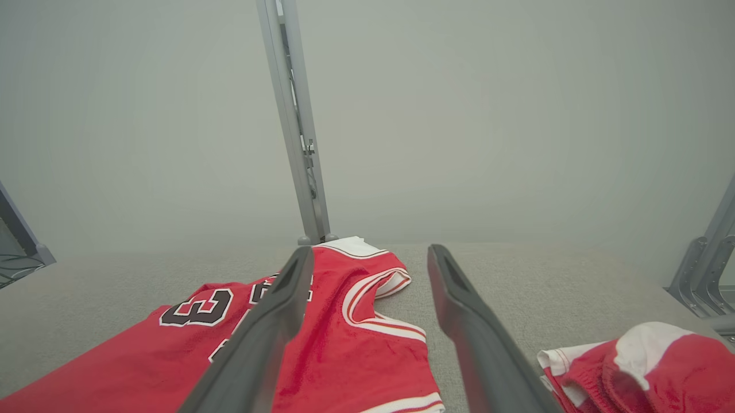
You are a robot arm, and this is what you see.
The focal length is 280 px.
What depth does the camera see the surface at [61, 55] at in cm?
65.9
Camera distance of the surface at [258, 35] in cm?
60.6
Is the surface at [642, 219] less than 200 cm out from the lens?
yes
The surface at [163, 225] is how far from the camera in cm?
84.7
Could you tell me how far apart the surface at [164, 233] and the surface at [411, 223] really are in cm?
74.6
